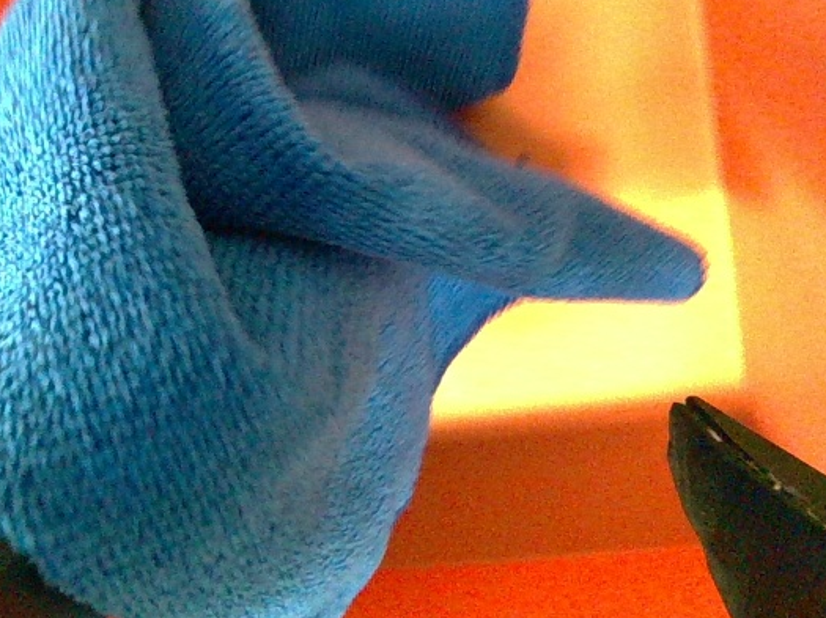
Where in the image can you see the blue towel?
191,283
